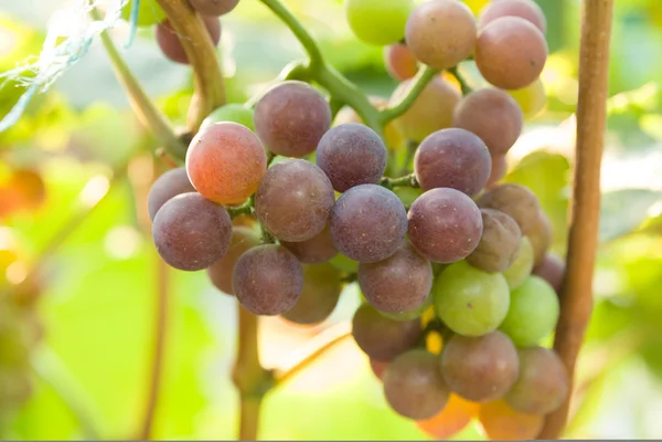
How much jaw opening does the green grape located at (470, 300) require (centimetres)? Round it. Close to 2 centimetres.
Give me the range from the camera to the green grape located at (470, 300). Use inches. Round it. It's roughly 11 inches from the lens.
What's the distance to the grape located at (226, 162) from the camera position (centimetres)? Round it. Approximately 25 centimetres.
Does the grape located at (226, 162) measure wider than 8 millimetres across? yes
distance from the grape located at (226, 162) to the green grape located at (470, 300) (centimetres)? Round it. 8 centimetres or so.
